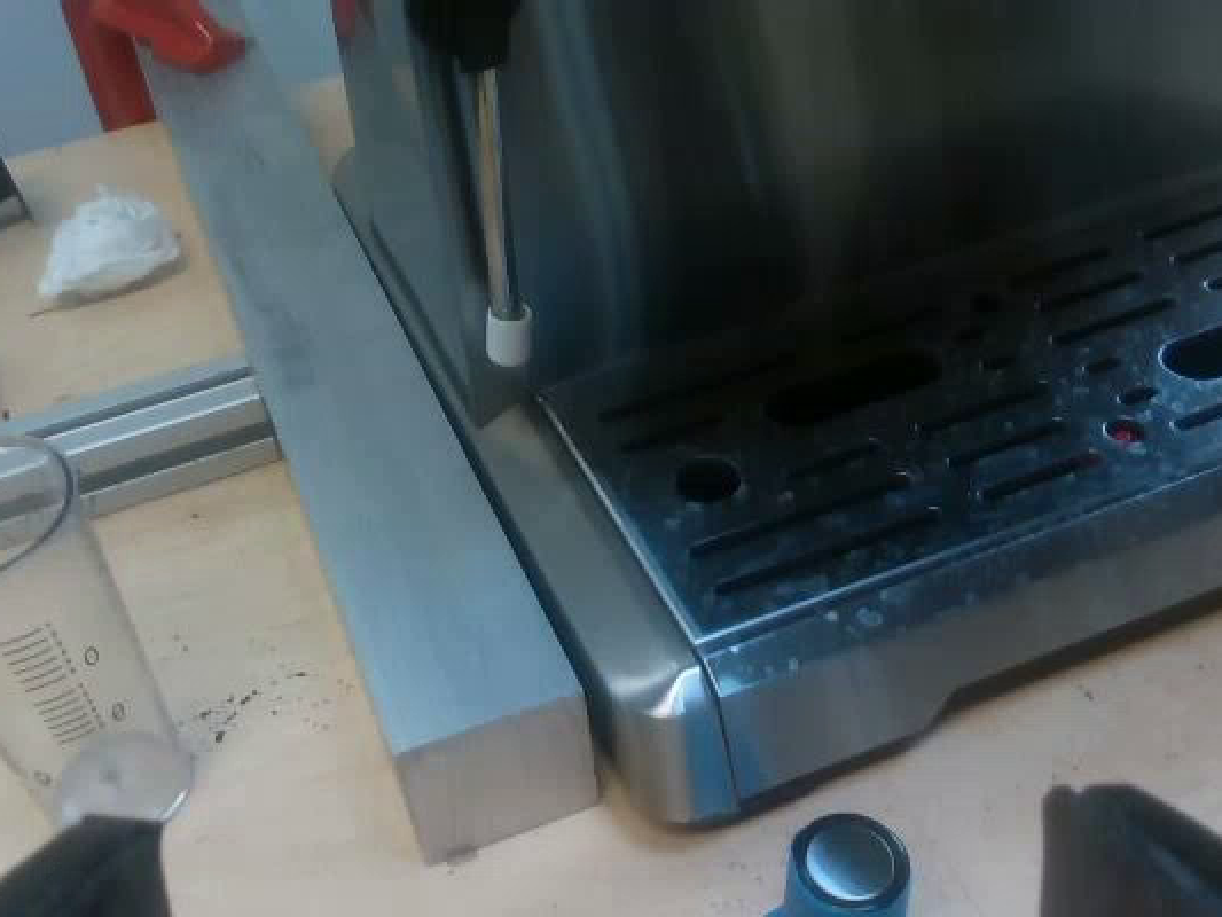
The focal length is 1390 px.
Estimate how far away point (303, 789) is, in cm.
40.3
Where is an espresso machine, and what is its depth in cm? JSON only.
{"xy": [906, 276], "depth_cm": 44.6}
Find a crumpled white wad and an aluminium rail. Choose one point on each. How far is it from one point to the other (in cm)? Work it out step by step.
Crumpled white wad: at (108, 241), depth ≈ 56.7 cm
Aluminium rail: at (124, 436), depth ≈ 47.6 cm
Difference in the image plane ≈ 9.5 cm
Depth difference = 56.7 - 47.6 = 9.1 cm
Distance = sqrt(difference in the image plane^2 + depth difference^2) = sqrt(9.5^2 + 9.1^2) = 13.2 cm
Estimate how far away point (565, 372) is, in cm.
42.4
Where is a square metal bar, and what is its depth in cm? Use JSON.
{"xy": [379, 505], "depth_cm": 40.6}
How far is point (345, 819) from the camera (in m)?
0.393
